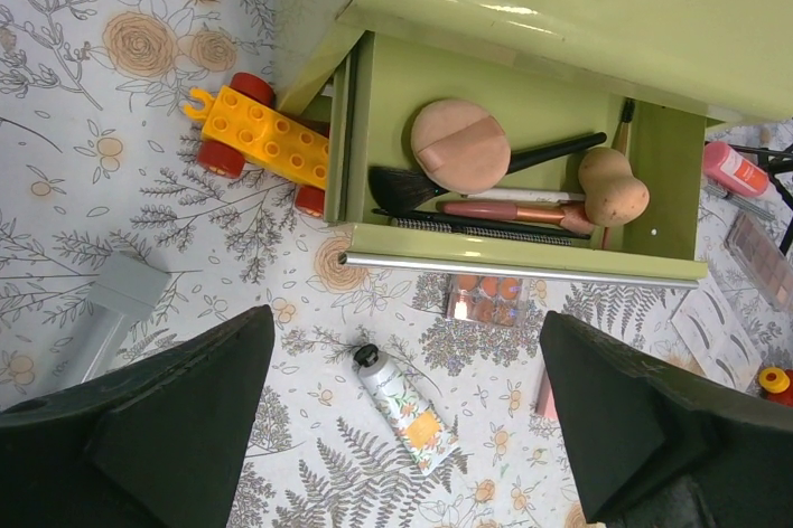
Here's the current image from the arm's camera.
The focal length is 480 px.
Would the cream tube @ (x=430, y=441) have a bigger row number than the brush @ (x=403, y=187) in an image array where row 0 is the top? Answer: yes
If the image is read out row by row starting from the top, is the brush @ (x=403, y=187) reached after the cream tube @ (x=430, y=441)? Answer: no
